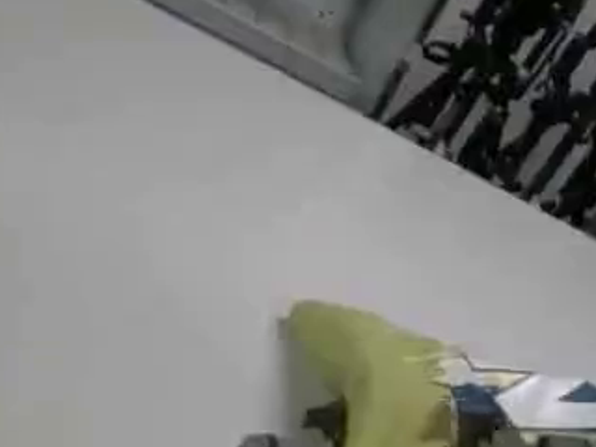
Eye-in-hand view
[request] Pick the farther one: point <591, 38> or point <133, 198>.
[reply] Point <591, 38>.
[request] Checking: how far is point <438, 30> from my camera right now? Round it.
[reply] 58 inches.
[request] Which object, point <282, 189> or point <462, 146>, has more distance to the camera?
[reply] Point <462, 146>.
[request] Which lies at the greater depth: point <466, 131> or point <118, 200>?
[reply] Point <466, 131>.
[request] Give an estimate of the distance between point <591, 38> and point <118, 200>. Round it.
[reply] 45 inches.
